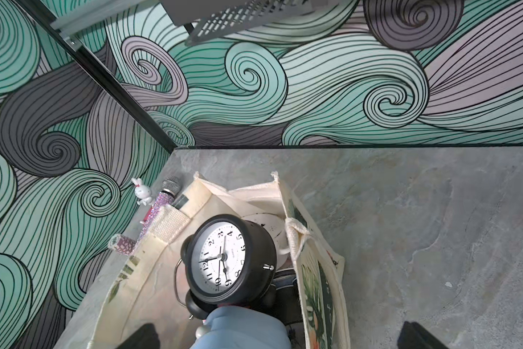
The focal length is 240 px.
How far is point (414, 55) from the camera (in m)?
0.40
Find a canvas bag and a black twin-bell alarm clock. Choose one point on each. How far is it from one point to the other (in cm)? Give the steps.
Canvas bag: pixel (141, 299), depth: about 27.8 cm
Black twin-bell alarm clock: pixel (228, 253), depth: about 24.2 cm
Offset across the image: about 12.0 cm
Depth offset = 27.8 - 24.2 = 3.6 cm
Total distance = sqrt(offset across the image^2 + depth offset^2) = sqrt(12.0^2 + 3.6^2) = 12.5 cm
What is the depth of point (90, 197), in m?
0.70
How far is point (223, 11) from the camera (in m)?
0.30
